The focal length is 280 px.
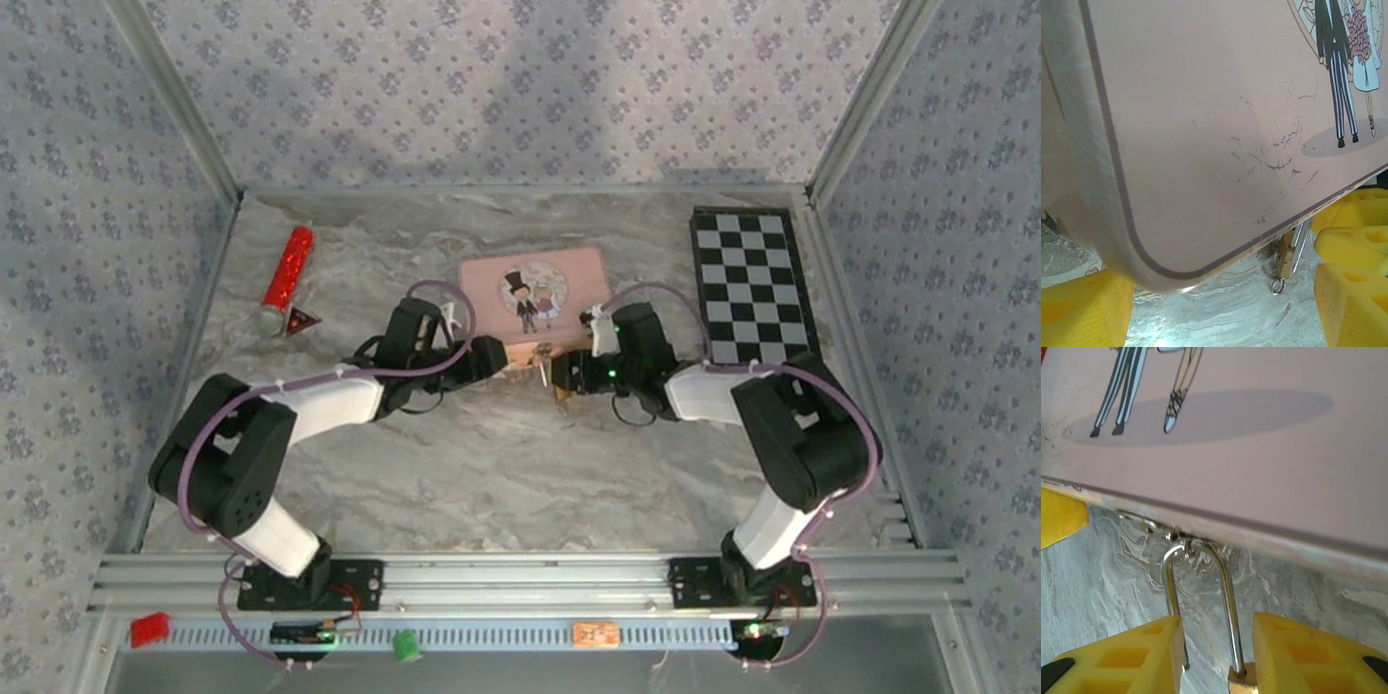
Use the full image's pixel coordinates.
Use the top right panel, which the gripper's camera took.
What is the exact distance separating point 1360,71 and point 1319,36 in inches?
1.53

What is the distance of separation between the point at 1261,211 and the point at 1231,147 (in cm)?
2.0

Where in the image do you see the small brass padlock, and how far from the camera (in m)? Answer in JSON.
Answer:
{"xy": [1284, 252], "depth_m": 0.200}

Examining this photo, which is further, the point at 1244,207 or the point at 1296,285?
the point at 1296,285

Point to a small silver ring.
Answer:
(1277, 287)

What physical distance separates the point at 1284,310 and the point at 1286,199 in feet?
0.574

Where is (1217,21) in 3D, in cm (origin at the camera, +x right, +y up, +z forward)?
(0.1, 3.7, 6.9)

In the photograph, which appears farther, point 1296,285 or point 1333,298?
point 1296,285

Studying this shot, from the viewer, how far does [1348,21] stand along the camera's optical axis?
0.123m

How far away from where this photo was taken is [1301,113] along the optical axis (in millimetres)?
93

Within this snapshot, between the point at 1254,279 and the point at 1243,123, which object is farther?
the point at 1254,279

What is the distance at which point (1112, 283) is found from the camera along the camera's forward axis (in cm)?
7.9

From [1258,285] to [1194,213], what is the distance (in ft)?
0.537

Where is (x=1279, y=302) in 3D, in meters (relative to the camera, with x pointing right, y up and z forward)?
(0.051, -0.101, 0.220)

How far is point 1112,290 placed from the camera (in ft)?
0.258

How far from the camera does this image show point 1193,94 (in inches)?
2.48

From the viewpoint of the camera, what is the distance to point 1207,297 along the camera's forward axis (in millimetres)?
171

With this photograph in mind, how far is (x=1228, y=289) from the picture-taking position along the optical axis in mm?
183

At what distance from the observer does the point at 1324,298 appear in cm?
8.4
